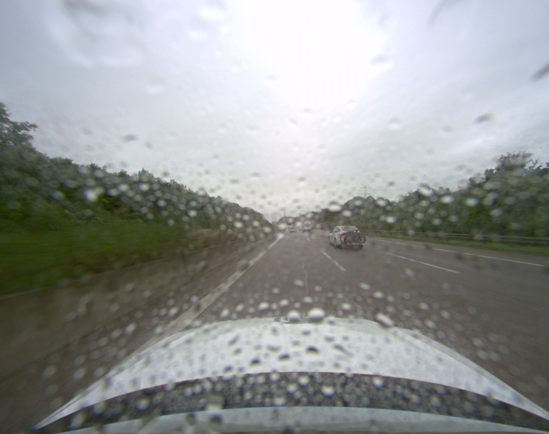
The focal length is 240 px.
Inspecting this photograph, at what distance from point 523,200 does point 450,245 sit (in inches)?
258

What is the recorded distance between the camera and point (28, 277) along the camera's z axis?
3255 mm

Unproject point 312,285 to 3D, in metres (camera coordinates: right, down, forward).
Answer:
(1.01, 1.75, 6.13)

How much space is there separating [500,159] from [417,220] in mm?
56690

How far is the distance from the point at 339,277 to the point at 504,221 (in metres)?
18.9

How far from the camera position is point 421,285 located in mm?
5953

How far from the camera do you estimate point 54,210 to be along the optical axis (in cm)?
387

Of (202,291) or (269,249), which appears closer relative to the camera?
(202,291)

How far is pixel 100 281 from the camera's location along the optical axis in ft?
13.4

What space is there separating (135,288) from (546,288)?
30.5 ft

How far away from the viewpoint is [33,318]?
3.03 metres

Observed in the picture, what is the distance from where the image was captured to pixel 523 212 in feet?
55.9

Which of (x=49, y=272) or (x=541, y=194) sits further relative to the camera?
(x=541, y=194)

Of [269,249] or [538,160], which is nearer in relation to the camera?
[269,249]

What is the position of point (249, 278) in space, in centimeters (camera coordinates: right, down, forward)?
(-75, 184, 734)

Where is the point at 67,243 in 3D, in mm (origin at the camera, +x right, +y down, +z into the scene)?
(-3088, 404, 3857)

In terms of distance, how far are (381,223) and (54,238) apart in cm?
4950

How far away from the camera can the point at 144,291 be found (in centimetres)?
511

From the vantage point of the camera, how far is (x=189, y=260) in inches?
291

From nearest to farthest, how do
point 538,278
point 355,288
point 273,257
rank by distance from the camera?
1. point 355,288
2. point 538,278
3. point 273,257

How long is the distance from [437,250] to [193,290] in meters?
14.7

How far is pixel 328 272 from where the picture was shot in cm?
796

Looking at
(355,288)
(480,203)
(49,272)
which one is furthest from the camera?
(480,203)
